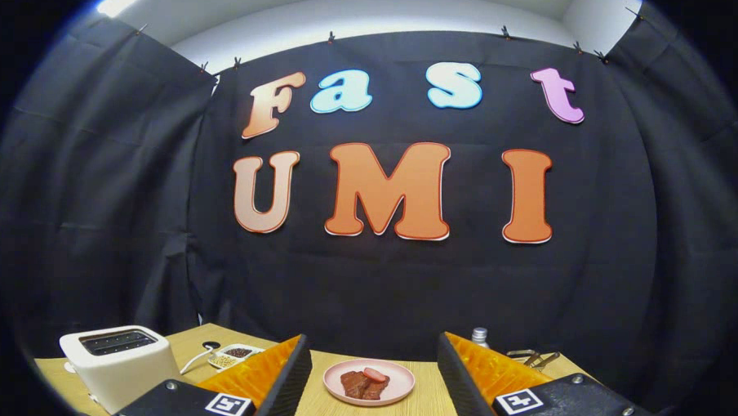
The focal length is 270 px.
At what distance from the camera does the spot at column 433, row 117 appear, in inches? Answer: 31.0
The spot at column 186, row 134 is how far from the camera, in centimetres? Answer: 100.7
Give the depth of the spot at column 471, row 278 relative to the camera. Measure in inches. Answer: 27.0
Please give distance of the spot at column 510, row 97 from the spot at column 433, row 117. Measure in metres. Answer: 0.288
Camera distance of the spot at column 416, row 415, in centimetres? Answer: 33.2
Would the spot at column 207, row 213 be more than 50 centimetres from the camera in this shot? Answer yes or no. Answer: yes
